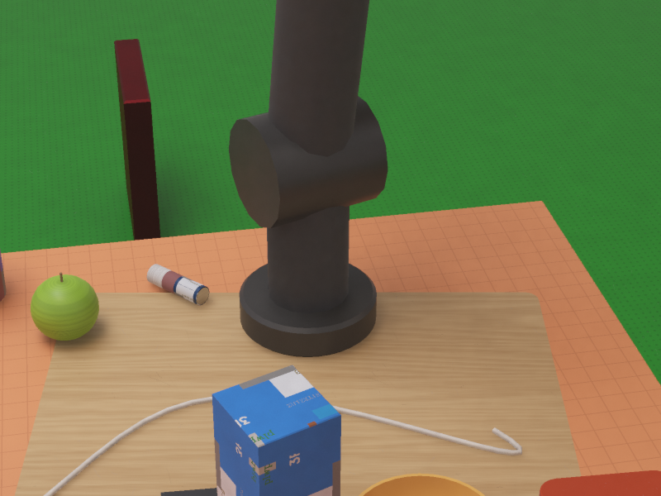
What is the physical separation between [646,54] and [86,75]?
1.452 metres

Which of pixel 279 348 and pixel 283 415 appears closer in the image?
pixel 283 415

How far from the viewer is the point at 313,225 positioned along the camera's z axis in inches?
51.22

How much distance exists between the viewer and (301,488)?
1.006 meters

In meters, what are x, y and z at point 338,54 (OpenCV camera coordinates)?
(0.007, -0.167, 1.187)

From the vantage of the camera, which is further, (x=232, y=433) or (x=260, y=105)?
(x=260, y=105)

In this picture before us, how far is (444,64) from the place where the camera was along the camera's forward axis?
3.542 metres

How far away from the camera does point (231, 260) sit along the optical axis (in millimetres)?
1499

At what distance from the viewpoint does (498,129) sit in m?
3.239

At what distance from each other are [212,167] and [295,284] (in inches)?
69.54

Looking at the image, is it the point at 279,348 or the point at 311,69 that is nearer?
the point at 311,69

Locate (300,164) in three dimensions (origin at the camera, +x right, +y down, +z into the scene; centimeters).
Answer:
(-2.7, -7.6, 124.8)

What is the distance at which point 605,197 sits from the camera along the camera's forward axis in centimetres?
297.1

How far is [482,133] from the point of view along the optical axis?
3.221m

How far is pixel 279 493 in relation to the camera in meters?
0.996

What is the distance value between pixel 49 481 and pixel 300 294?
0.304m

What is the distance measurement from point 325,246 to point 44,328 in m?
0.288

